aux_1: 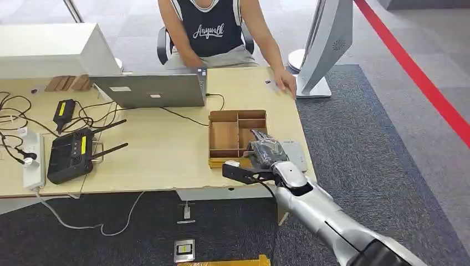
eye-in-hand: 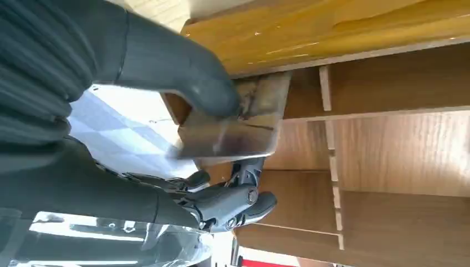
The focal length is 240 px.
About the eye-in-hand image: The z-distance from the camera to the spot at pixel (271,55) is 12 cm.
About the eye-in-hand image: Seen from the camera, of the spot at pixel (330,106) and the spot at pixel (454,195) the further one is the spot at pixel (454,195).
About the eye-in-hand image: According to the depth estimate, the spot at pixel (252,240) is 23 cm from the camera.
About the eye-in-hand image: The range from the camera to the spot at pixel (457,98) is 10 cm.
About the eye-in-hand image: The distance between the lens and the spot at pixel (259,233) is 23 cm.
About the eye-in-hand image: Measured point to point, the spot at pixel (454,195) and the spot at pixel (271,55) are 19 cm apart.
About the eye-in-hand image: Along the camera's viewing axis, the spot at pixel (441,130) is 16 cm out.
